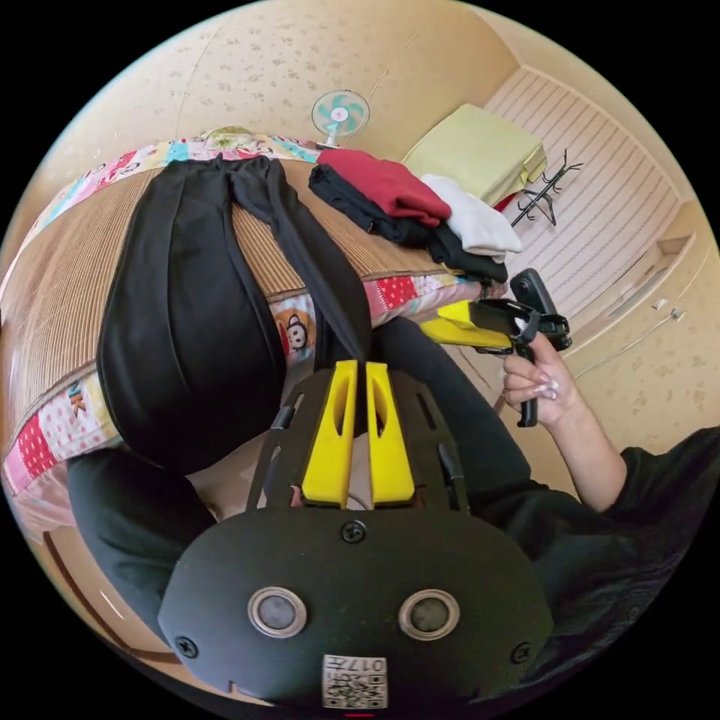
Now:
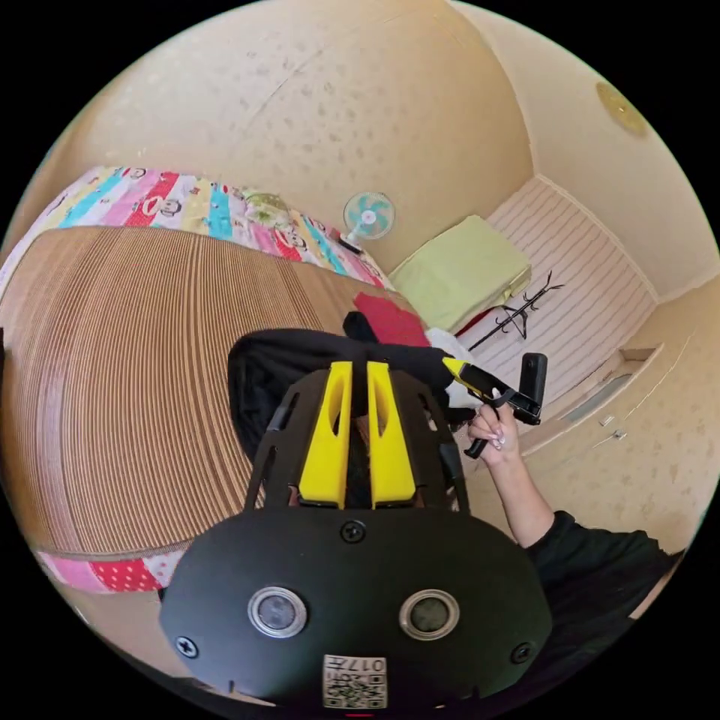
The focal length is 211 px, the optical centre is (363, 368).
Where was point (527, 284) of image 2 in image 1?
[544, 168]
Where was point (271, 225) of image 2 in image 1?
[233, 146]
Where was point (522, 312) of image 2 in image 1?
[545, 195]
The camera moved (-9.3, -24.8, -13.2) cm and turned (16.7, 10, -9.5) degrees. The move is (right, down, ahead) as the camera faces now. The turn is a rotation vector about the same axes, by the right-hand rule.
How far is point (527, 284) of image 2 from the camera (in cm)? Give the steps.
In image 1: (544, 168)
Lens distortion: too large to triangulate
Estimated depth ≈ 166.4 cm
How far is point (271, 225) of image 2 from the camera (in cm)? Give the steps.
In image 1: (233, 146)
Lens distortion: too large to triangulate
Estimated depth ≈ 85.6 cm
